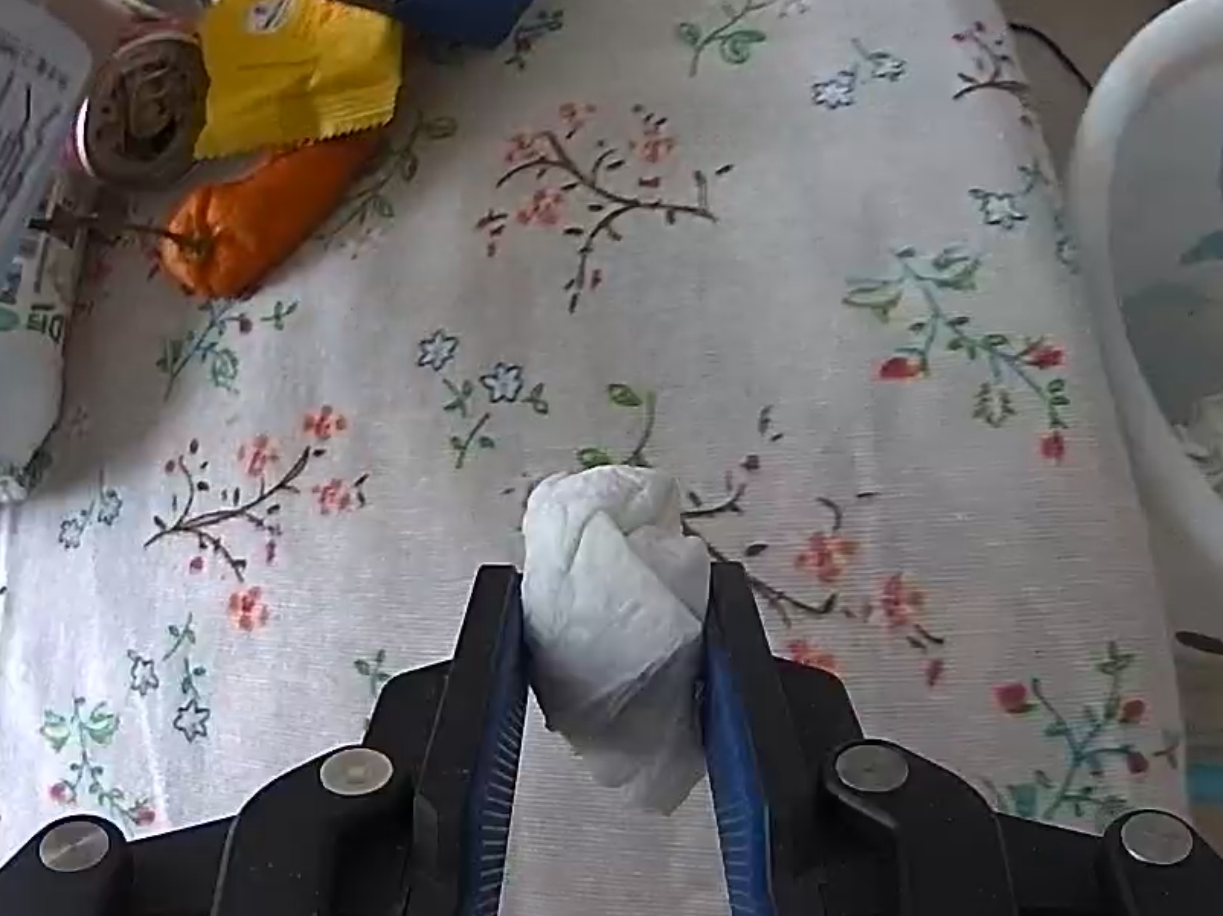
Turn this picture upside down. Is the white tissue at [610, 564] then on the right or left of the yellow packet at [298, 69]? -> Left.
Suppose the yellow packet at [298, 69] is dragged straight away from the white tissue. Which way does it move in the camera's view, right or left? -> Left.
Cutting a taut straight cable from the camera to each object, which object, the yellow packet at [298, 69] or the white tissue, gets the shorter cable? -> The white tissue.
